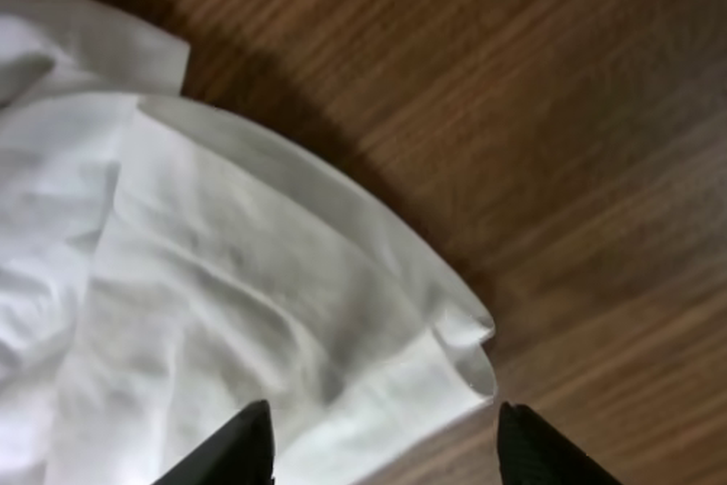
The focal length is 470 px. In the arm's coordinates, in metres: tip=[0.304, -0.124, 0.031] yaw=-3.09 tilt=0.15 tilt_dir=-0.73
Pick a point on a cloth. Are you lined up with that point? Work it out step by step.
Cloth: at (466, 353)
Where the gripper would land: (409, 343)
Offset right in the picture ≈ 0.015 m
Offset up in the picture ≈ -0.004 m
Picture right, in the arm's axes = (cos(yaw), sin(yaw)) = (cos(-3.09), sin(-3.09)) = (-0.999, -0.052)
Picture up, in the arm's axes = (-sin(yaw), cos(yaw)) = (0.052, -0.999)
Move = offset right × picture right + offset up × picture up = 0.015 × (-0.999, -0.052) + (-0.004) × (0.052, -0.999) = (-0.015, 0.003) m
Goal = tip + move = (0.304, -0.124) + (-0.015, 0.003) = (0.289, -0.121) m
Distance to move = √((-0.015)² + 0.003²) = 0.015 m
Lined up (within 0.02 m)? 0.015 < 0.02, so yes
